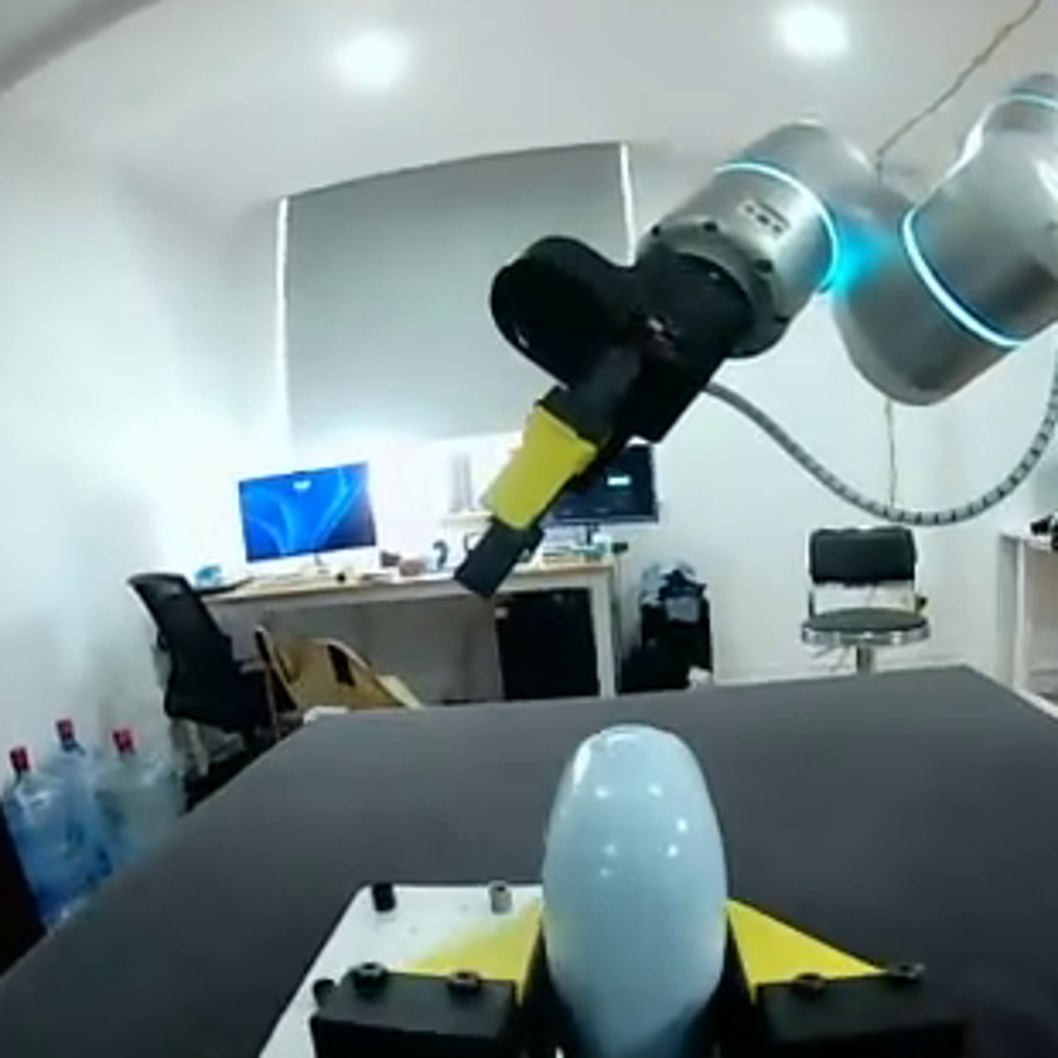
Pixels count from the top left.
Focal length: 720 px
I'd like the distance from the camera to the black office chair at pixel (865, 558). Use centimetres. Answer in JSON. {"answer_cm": 192.3}
